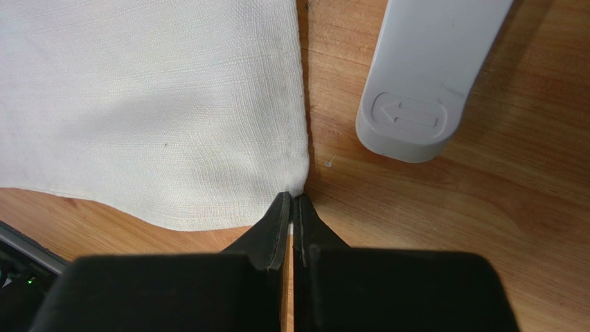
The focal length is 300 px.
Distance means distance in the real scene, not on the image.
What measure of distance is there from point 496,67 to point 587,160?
1.67 inches

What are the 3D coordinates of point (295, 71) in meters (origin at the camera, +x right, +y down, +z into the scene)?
(0.002, -0.037, 0.120)

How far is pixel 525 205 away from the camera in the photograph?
4.30 inches

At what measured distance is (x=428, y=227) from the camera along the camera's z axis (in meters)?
0.130

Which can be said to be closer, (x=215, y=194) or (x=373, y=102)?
(x=373, y=102)

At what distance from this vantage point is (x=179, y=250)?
225 mm

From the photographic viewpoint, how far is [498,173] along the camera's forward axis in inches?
4.25

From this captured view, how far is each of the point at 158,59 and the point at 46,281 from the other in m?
0.384

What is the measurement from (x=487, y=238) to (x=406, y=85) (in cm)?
8.0

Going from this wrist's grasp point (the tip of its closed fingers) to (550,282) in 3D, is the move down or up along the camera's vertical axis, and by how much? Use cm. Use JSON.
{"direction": "down", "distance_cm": 3.0}

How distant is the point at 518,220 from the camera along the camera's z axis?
113mm

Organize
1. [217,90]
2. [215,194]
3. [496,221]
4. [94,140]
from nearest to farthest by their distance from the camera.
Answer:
[496,221]
[217,90]
[215,194]
[94,140]

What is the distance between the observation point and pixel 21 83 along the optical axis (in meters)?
0.202

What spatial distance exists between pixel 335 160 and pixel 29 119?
0.232 meters

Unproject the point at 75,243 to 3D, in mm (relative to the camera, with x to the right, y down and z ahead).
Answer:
(-223, 83, 305)

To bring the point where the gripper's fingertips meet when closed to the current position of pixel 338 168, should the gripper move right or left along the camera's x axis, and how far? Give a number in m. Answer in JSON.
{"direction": "right", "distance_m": 0.022}

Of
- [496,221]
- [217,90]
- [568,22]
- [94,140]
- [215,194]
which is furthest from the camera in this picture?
[94,140]

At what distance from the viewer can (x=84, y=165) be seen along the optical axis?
21.8cm

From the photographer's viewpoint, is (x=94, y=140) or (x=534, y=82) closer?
(x=534, y=82)

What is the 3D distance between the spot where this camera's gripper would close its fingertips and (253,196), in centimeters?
2.3

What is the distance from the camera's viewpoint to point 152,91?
0.155 meters

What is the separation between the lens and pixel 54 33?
0.168 meters

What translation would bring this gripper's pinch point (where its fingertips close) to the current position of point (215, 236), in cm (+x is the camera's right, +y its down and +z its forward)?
(-5.0, 3.1, 4.8)

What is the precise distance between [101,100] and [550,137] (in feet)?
0.701

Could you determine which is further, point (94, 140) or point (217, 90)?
point (94, 140)

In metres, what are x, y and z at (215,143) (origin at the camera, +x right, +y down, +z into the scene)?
(-0.039, -0.010, 0.153)

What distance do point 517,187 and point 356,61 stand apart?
7.4 cm
